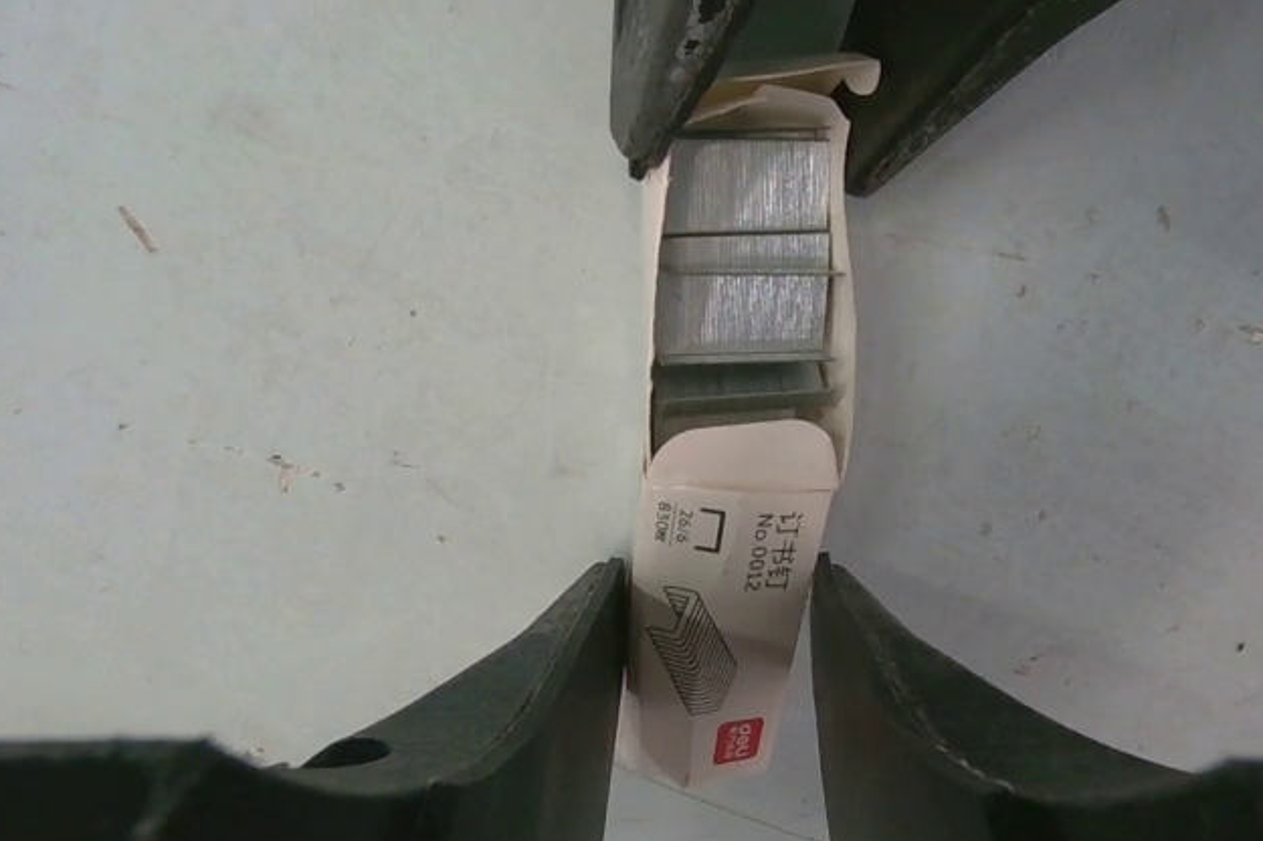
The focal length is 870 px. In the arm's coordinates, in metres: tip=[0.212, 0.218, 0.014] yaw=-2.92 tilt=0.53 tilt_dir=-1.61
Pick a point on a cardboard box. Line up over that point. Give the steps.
Cardboard box: at (738, 484)
Spot straight below the gripper: (715, 578)
Offset right in the picture ~ 0.002 m
Offset up in the picture ~ 0.023 m
Picture right, in the arm's axes = (cos(yaw), sin(yaw)) = (cos(-2.92), sin(-2.92)) = (-0.976, -0.220)
Picture up, in the arm's axes = (-sin(yaw), cos(yaw)) = (0.220, -0.976)
Move = offset right * picture right + offset up * picture up = 0.002 * (-0.976, -0.220) + 0.023 * (0.220, -0.976) = (0.003, -0.023) m
Goal = tip + move = (0.212, 0.218) + (0.003, -0.023) = (0.215, 0.195) m
Length of the move = sqrt(0.003**2 + (-0.023)**2) = 0.023 m
Already lined up (within 0.02 m)? 0.023 >= 0.02, so no
